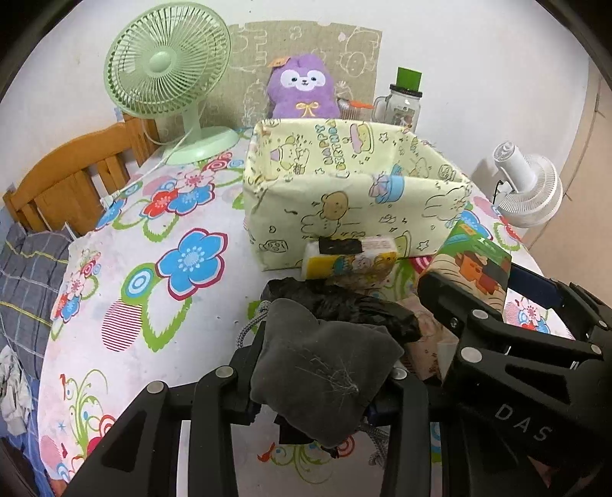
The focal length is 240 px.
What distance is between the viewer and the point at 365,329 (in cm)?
8.2

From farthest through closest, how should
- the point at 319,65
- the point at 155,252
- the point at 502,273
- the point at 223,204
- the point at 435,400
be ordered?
the point at 319,65 → the point at 223,204 → the point at 155,252 → the point at 502,273 → the point at 435,400

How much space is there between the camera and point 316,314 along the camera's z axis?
15.4 cm

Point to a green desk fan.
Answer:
(168, 73)

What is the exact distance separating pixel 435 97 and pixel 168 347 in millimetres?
771

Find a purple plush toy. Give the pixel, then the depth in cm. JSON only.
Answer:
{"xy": [302, 88], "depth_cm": 36.1}

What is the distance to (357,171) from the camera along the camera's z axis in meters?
0.30

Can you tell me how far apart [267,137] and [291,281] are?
18.4 centimetres

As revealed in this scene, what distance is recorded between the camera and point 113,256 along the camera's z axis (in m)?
0.23

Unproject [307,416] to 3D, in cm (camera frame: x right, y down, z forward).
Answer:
(0.0, 4.9, 6.7)

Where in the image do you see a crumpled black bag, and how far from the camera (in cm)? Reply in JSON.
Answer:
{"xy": [344, 306], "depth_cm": 15.6}

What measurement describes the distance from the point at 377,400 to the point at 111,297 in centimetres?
27.1

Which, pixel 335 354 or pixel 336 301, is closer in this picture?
pixel 335 354

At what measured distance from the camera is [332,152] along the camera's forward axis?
0.900ft

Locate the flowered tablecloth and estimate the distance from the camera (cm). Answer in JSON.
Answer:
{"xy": [153, 306], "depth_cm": 19.1}

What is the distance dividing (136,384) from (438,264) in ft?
0.79

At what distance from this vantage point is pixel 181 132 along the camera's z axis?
1.544 ft

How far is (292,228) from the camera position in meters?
0.17

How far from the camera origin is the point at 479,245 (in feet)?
0.41

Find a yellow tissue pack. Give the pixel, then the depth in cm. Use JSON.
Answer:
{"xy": [352, 260], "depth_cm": 17.4}

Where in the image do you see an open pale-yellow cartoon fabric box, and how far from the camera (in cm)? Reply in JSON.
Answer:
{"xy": [356, 207], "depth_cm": 16.2}

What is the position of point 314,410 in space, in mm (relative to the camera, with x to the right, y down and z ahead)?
(2, 47, 68)

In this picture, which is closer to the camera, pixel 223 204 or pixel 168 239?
pixel 168 239
